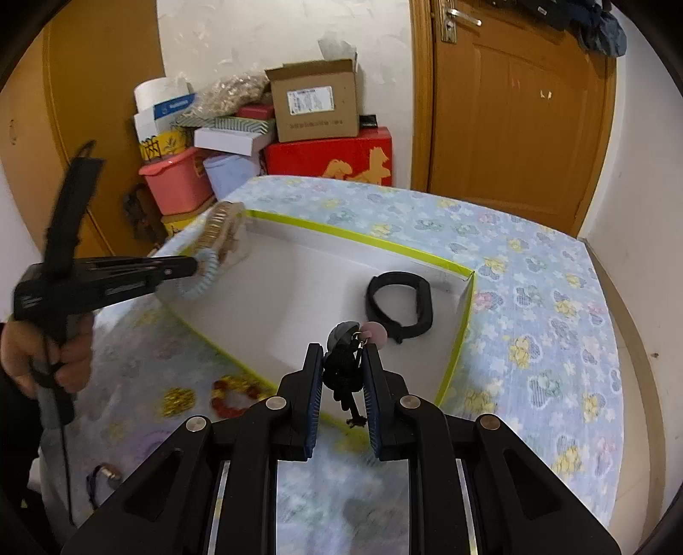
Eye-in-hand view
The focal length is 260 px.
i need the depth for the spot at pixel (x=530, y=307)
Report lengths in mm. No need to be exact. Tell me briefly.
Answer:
205 mm from the camera.
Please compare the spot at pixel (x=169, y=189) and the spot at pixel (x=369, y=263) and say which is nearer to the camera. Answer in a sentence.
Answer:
That would be the spot at pixel (x=369, y=263).
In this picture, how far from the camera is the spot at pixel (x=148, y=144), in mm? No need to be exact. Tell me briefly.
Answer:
600 mm.
